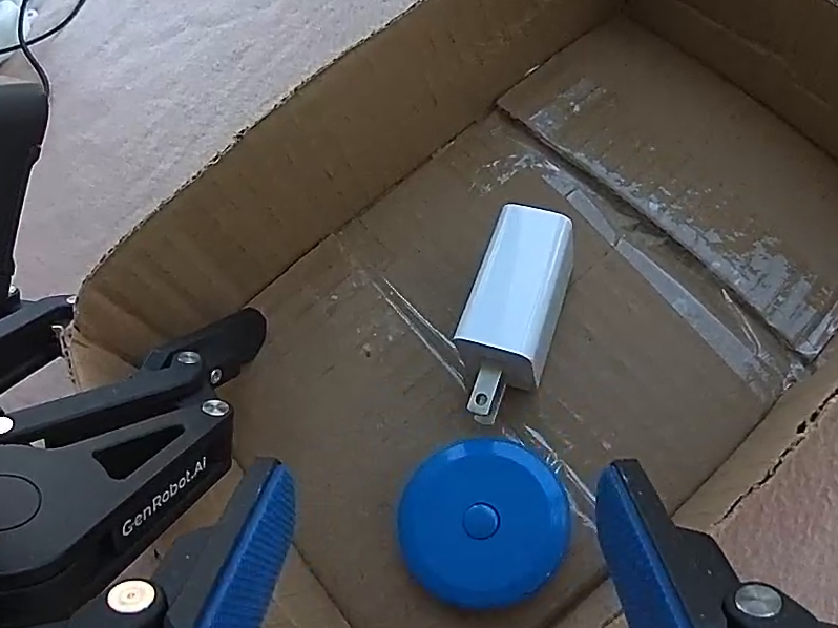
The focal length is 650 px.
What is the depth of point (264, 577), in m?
0.094
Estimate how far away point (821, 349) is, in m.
0.190
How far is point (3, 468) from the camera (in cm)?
11.4
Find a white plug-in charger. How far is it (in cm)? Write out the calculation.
Location: (506, 326)
Opposite edges: (479, 421), (540, 209)
Size in the image = √((540 − 479)² + (421 − 209)²) = 221 px
True size ≈ 6.5 cm
Depth = focal length × true size ÷ size in the image = 650 × 6.5 ÷ 221 = 19.1 cm
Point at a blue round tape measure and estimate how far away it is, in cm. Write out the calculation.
Location: (483, 510)
Opposite edges: (401, 551), (565, 496)
Size in the image = √((565 − 401)² + (551 − 496)²) = 173 px
True size ≈ 5.0 cm
Depth = focal length × true size ÷ size in the image = 650 × 5.0 ÷ 173 = 18.8 cm
